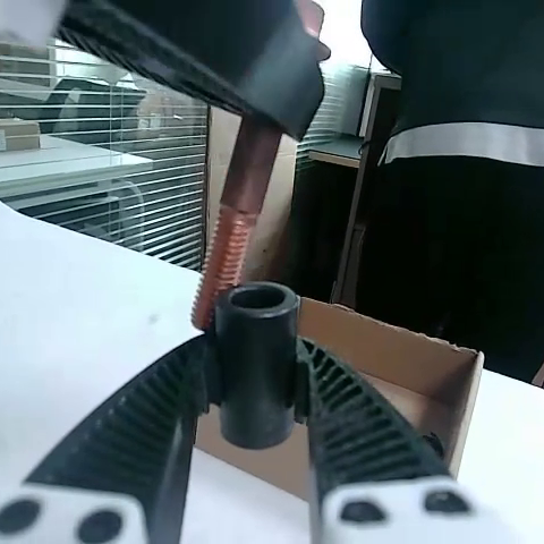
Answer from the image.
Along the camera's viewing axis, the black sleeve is 13 centimetres out.
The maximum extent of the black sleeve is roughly 5 centimetres.
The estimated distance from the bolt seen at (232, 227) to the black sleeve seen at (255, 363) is 4 centimetres.
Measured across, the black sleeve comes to 2 centimetres.
